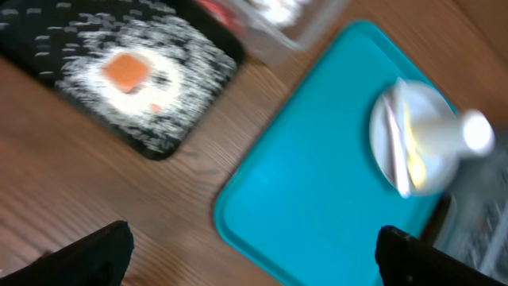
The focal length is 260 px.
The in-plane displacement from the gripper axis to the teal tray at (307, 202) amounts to 3.1 inches right and 7.0 inches down.
